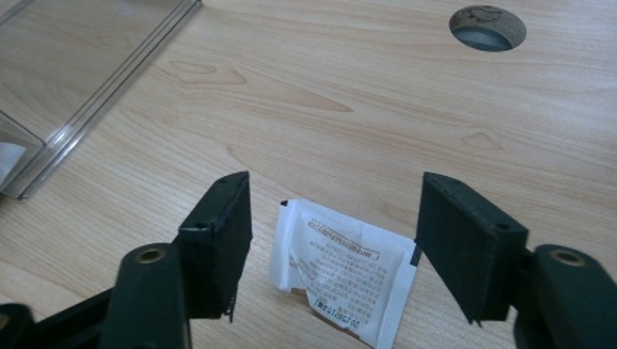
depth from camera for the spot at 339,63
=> Approx. 208 mm
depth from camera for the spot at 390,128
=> Approx. 180 mm
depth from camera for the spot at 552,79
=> Approx. 189 mm
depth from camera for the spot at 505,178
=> Approx. 160 mm
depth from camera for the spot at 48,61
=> Approx. 229 mm
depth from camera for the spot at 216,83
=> Approx. 207 mm
